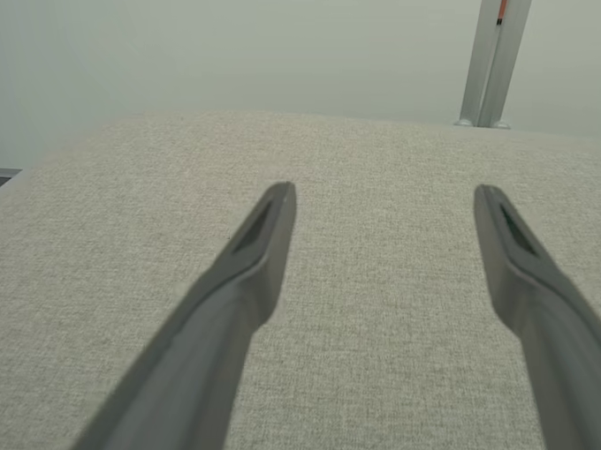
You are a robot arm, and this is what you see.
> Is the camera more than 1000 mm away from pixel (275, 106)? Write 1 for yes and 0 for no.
0
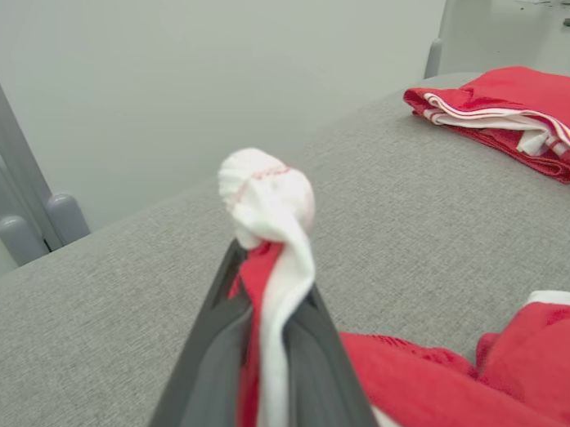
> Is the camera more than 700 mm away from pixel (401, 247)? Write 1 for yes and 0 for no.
0
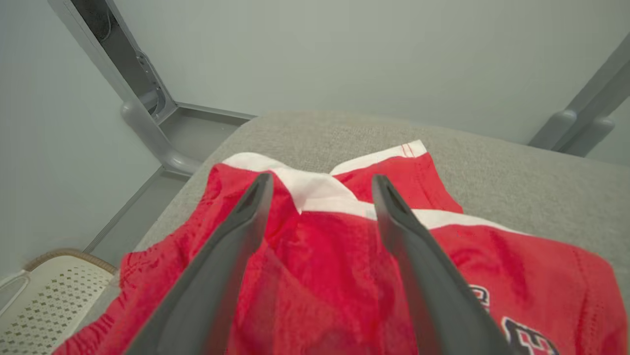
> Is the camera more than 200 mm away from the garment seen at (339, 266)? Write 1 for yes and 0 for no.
0
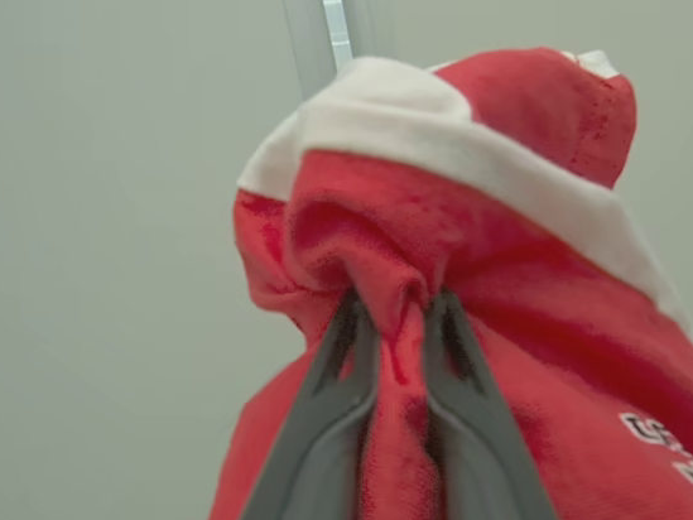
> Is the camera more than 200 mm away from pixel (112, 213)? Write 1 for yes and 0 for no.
1
